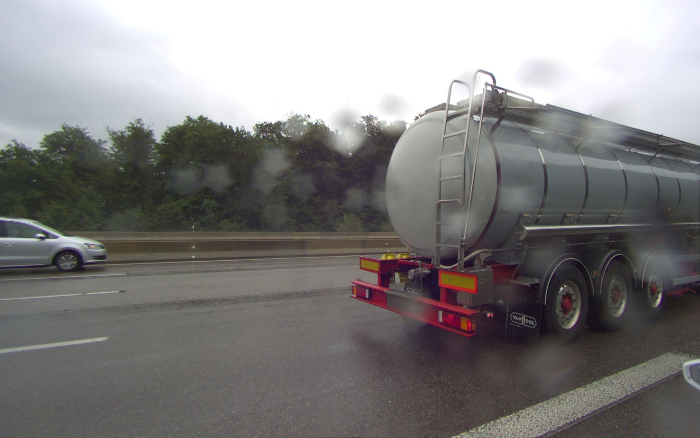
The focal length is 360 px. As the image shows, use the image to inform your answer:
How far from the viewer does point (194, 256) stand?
51.9 ft

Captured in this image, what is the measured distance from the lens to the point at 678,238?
8.98 meters

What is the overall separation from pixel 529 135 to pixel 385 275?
8.92 ft

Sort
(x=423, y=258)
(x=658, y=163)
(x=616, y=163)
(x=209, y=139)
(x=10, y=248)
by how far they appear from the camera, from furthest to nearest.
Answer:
1. (x=209, y=139)
2. (x=10, y=248)
3. (x=658, y=163)
4. (x=616, y=163)
5. (x=423, y=258)

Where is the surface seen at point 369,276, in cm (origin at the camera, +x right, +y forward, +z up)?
(25, 542, -80)

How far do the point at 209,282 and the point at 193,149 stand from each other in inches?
2551

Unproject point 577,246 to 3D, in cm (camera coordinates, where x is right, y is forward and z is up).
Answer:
(376, 600, -41)

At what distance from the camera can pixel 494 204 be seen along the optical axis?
14.2 feet

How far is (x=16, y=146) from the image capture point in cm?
5614

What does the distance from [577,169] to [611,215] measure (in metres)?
1.17

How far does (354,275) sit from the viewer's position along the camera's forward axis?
538cm

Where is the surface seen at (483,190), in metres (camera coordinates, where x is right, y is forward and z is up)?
(1.52, 4.17, 0.34)

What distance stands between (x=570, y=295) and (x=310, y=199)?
71557 millimetres

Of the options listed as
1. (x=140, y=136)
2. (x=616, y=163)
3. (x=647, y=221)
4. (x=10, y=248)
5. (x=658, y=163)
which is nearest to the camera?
(x=616, y=163)

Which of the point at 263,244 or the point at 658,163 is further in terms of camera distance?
the point at 263,244

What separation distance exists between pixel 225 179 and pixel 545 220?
64754mm

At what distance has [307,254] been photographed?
18.2m

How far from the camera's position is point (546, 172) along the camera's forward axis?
4.80 metres

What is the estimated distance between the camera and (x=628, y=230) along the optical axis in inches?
233

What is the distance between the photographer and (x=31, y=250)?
10944 millimetres

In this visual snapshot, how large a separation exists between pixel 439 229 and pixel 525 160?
142 cm

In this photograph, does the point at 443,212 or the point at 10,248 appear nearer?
the point at 443,212
